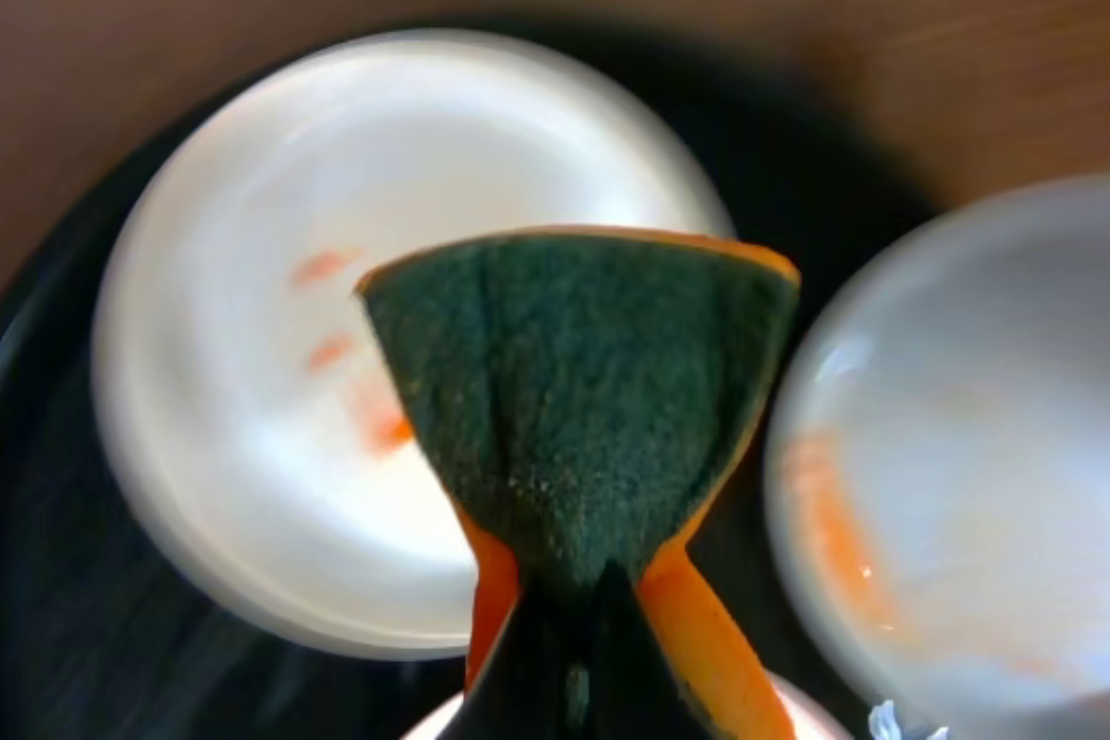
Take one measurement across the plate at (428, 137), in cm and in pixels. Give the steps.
Actual size ≈ 20.3 cm
Edge pixels: (199, 583), (542, 47)
Size in pixels = √((542 - 199)² + (583 - 47)²) = 636 px
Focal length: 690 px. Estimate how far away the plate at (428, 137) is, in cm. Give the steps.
Distance = focal length × actual size / size in pixels = 690 × 20.3 / 636 = 22.0 cm
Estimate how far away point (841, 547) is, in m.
0.235
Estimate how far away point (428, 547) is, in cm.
21.8
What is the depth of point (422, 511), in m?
0.220
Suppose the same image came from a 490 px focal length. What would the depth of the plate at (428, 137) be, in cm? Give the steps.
Distance = focal length × actual size / size in pixels = 490 × 20.3 / 636 = 15.6 cm
